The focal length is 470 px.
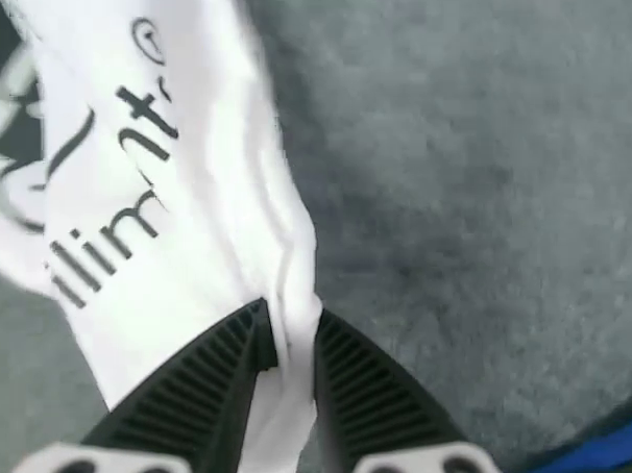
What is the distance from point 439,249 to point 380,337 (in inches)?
1.98

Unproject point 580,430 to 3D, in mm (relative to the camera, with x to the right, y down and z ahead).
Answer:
(138, 102, 245)

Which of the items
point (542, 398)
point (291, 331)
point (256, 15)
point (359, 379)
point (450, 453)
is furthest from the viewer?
point (542, 398)

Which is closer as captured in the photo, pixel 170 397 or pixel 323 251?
pixel 170 397

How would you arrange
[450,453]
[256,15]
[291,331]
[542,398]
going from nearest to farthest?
[450,453]
[291,331]
[256,15]
[542,398]

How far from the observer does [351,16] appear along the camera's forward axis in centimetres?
21.1

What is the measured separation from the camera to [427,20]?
220 millimetres

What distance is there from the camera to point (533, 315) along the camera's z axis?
0.781 ft

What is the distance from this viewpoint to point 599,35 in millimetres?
244

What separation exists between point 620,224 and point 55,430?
11.16 inches

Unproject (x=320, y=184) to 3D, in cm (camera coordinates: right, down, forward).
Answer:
(0.2, -2.3, 20.9)

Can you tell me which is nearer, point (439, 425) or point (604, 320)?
point (439, 425)

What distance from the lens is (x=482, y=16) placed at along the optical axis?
22.7 cm

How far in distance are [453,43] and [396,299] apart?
12.5cm

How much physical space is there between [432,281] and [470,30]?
0.122 meters

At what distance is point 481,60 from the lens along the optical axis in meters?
0.227

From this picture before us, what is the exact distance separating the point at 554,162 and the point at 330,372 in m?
0.192

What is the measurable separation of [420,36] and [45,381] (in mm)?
217

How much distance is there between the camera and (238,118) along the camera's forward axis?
130 millimetres

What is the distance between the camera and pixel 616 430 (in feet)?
0.778

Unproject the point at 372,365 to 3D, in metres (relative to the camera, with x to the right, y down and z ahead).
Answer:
(0.013, 0.028, 0.104)

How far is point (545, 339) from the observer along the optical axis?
24.0 centimetres
